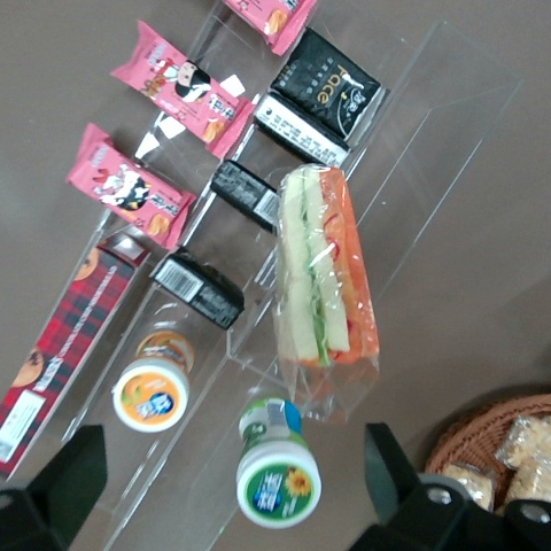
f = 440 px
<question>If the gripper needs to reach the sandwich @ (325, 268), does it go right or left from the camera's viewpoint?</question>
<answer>Right</answer>
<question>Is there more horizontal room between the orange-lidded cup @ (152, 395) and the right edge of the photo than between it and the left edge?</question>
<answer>Yes</answer>
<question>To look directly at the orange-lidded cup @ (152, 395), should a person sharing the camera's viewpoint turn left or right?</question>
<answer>Left</answer>
